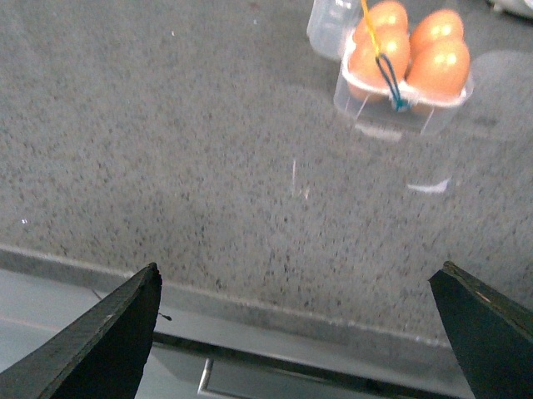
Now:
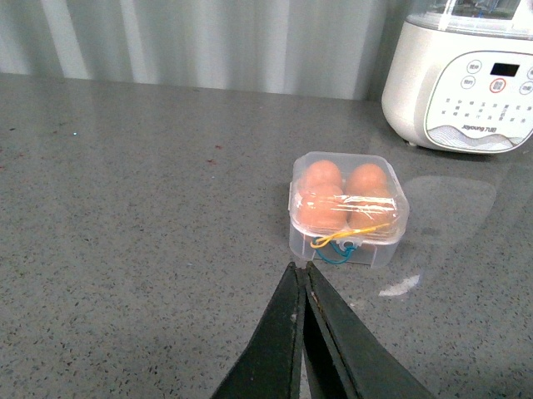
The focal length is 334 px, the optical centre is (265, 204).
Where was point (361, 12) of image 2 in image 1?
out of view
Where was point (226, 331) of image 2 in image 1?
[259, 172]
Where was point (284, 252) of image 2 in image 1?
[327, 106]
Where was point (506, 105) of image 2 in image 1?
out of view
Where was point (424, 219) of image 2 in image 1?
[490, 94]
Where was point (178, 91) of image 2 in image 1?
out of view
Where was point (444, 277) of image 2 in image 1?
[499, 154]
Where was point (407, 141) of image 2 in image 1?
[492, 4]
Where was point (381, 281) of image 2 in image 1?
[428, 148]
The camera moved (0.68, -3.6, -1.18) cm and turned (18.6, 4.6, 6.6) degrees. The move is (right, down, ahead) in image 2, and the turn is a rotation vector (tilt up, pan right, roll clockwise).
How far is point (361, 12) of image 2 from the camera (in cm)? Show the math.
In image 1: out of view, so can't triangulate
Estimated depth ~ 62.8 cm
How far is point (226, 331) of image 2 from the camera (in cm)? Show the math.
In image 1: (259, 172)
Lens distortion: small
Without the rotation = (259, 172) rotated by (-18.6, -4.6, -6.6) degrees = (234, 284)
Disparity in y = 284 - 331 = -47 px
Pixels from centre = 284 - 204 = 80 px
Depth = (focal length * move down - pixels from centre * move ahead) / disparity = (334 * (-3.6) - 80 * (-1.18)) / (-47) = (-1202.4 - (-94.4)) / (-47) = -1108 / (-47) = 23.6 cm
